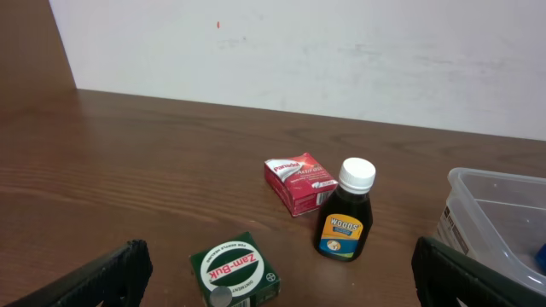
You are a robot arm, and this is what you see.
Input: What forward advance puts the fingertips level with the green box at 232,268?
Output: 105 millimetres.
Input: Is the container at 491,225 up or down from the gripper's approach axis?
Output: Down.
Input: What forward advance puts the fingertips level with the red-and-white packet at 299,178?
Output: 231 millimetres.
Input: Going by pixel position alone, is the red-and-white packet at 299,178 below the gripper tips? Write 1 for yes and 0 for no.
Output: 0.
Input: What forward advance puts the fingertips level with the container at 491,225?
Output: 91 millimetres.
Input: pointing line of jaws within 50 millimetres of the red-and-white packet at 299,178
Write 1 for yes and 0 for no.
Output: 0
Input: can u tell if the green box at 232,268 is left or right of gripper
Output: Left.
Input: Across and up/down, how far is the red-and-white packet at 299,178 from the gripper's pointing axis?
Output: 30 millimetres right; 110 millimetres down.
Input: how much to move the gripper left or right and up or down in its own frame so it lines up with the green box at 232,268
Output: 37 millimetres left; 127 millimetres down.
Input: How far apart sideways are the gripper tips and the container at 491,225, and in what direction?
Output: 163 millimetres right.
